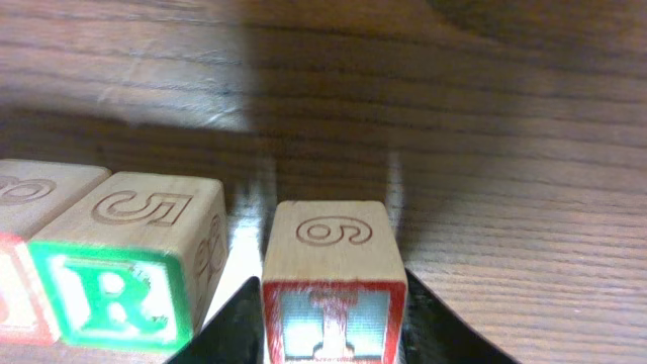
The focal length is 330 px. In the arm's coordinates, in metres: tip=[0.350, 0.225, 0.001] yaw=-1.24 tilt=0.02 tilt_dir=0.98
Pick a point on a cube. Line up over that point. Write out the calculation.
Cube: at (334, 269)
Where the gripper would land: (319, 300)
Gap right in the image ≈ 0.003 m
Gap up in the image ≈ 0.024 m
Image right, in the arm's axes = (cos(yaw), sin(yaw)) = (cos(-1.24), sin(-1.24)) = (0.325, -0.946)
Image up, in the arm's axes = (-sin(yaw), cos(yaw)) = (0.946, 0.325)
Move = gap right · image right + gap up · image up = 0.003 · (0.325, -0.946) + 0.024 · (0.946, 0.325) = (0.024, 0.005) m
Target = tip + move = (0.350, 0.225) + (0.024, 0.005) = (0.374, 0.230) m
Length of the move = √(0.024² + 0.005²) = 0.025 m
Lined up to begin with (within 0.02 m)? 0.025 ≥ 0.02, so no
